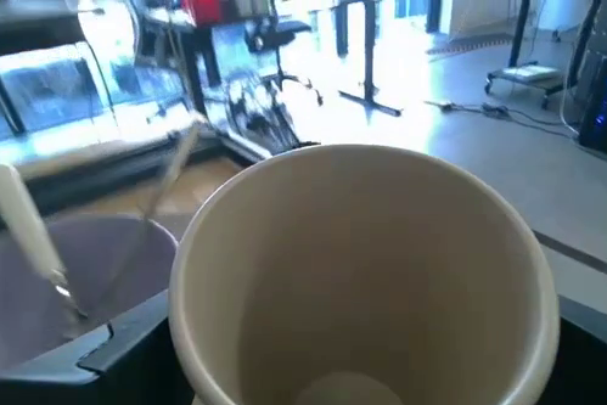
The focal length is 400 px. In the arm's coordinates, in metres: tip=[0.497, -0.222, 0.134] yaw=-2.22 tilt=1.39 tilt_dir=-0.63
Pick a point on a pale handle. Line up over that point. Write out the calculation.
Pale handle: at (1, 180)
Going straight down, the gripper lands at: (362, 387)
Gap right in the picture: about -0.210 m
Gap up in the picture: about 0.137 m
Picture right, in the arm's axes = (cos(yaw), sin(yaw)) = (cos(-2.22), sin(-2.22)) = (-0.605, -0.797)
Picture up, in the arm's axes = (-sin(yaw), cos(yaw)) = (0.797, -0.605)
Move = gap right * picture right + gap up * picture up = -0.210 * (-0.605, -0.797) + 0.137 * (0.797, -0.605) = (0.236, 0.084) m
Goal = tip + move = (0.497, -0.222) + (0.236, 0.084) = (0.733, -0.138) m
Distance to move = sqrt(0.236^2 + 0.084^2) = 0.251 m
Lined up before moving (within 0.02 m)? 0.251 >= 0.02, so no
